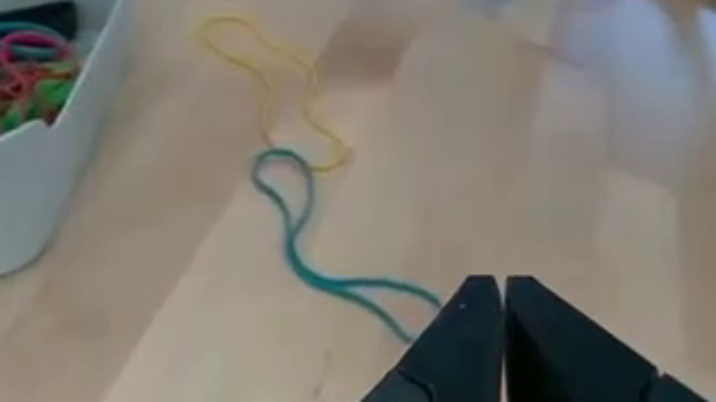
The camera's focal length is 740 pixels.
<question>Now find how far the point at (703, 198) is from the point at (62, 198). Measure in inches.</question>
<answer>It's about 14.0 inches.</answer>
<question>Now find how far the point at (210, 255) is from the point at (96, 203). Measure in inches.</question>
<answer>It's about 2.4 inches.</answer>
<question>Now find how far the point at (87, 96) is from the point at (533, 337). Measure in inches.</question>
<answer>It's about 11.7 inches.</answer>
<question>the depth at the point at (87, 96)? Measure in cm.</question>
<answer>Looks like 33.7 centimeters.</answer>
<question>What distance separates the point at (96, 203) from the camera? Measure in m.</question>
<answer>It's roughly 0.353 meters from the lens.</answer>
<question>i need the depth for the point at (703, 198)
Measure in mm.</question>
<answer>That's 436 millimeters.</answer>
